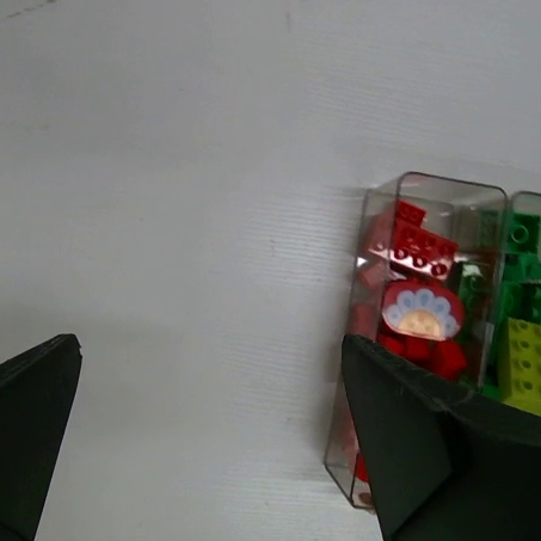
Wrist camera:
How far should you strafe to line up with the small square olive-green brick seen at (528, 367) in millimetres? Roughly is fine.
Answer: 214 to the right
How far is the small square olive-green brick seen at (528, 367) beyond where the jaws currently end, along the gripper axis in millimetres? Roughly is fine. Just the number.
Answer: 78
